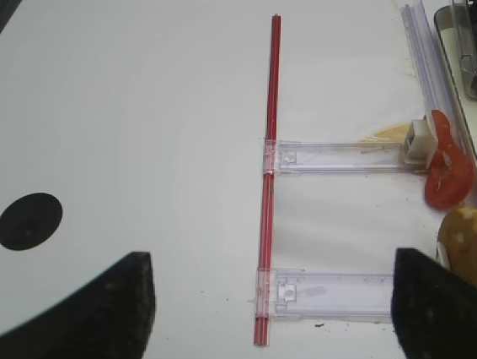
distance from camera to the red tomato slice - 14 inches
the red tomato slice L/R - right
